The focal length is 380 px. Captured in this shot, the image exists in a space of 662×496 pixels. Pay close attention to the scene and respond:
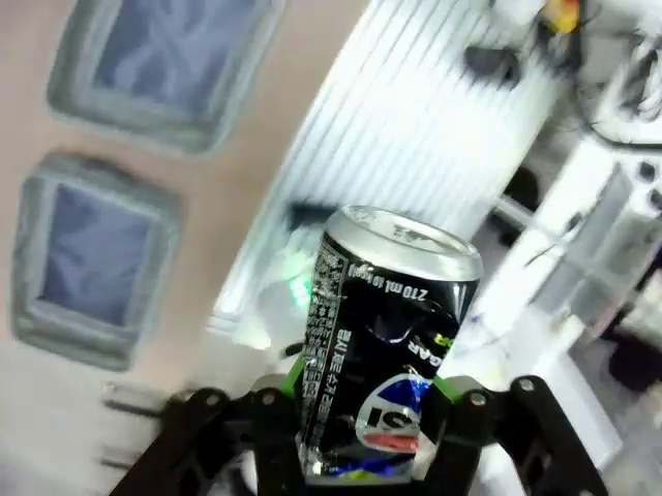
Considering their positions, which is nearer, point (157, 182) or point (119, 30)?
point (119, 30)

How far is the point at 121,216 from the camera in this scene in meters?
0.46

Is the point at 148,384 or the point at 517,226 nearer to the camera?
the point at 148,384

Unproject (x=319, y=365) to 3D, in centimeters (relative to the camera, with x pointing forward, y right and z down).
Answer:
(10.6, -0.5, 3.3)

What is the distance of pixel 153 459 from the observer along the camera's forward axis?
8.0cm

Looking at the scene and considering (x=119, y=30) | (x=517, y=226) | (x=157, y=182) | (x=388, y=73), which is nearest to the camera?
(x=119, y=30)

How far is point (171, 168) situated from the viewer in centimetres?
45.3

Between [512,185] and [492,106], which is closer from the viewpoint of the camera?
[492,106]

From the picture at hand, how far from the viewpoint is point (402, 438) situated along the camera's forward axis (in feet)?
0.37

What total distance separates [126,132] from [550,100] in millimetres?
845

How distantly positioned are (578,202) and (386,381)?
85.6 centimetres

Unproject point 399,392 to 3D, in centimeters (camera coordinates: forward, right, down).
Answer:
(10.6, 1.9, 4.2)

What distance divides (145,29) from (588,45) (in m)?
0.91

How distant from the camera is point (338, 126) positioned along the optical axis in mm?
642

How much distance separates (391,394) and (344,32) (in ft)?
1.50

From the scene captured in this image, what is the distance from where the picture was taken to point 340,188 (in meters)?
0.70

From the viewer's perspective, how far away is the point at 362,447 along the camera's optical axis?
113 millimetres

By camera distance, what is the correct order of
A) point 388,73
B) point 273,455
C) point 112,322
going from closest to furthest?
1. point 273,455
2. point 112,322
3. point 388,73

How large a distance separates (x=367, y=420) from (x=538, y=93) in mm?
849

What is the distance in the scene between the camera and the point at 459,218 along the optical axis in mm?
810

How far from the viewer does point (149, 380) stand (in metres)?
0.61

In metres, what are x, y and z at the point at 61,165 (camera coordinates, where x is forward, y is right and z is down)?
(0.357, -0.329, -0.106)

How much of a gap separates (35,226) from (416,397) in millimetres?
542
